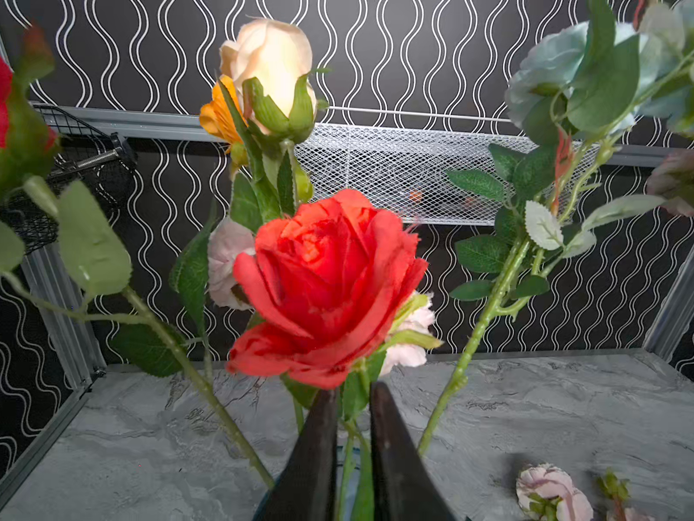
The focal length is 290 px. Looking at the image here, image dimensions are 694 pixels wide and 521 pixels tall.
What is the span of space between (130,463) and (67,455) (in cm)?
8.5

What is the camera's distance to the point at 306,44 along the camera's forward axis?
0.498 feet

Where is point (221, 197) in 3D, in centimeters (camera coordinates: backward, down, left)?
(-47.5, -9.6, 20.4)

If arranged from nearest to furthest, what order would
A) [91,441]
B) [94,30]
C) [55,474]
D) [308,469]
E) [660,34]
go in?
[308,469] → [660,34] → [94,30] → [55,474] → [91,441]

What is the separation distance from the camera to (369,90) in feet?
1.404

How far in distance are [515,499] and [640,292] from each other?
1.752 ft

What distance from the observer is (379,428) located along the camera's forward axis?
0.240 ft

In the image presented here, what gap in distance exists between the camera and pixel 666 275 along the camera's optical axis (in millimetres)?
611

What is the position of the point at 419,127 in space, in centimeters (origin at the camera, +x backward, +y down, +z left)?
(-45.3, -20.0, -11.6)

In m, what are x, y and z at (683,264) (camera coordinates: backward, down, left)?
(-0.602, 0.008, -0.721)

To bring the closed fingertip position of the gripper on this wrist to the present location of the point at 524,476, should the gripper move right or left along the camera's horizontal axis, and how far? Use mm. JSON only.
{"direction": "right", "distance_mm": 221}

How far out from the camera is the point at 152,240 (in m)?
0.490

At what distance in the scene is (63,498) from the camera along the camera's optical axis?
1.217 ft

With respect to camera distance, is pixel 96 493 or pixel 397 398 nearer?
pixel 96 493

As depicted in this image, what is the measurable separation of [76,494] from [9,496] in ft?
0.251

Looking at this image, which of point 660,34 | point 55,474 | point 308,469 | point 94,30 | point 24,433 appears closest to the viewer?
point 308,469

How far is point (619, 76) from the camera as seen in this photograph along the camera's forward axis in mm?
133

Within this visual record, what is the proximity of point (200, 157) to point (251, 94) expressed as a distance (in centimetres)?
36.7

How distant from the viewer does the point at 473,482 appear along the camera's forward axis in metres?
0.403

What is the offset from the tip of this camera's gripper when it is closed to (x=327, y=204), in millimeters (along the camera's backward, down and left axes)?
(-4, -64, 9)

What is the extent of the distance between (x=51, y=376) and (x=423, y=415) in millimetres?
612

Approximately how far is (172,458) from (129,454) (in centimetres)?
5.9

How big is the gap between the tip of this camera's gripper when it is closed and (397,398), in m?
0.455

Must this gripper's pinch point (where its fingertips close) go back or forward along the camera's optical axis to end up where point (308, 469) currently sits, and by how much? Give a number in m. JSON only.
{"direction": "back", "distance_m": 0.034}

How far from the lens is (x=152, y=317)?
15.0 centimetres

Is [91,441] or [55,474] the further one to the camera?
[91,441]

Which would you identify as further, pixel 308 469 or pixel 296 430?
pixel 296 430
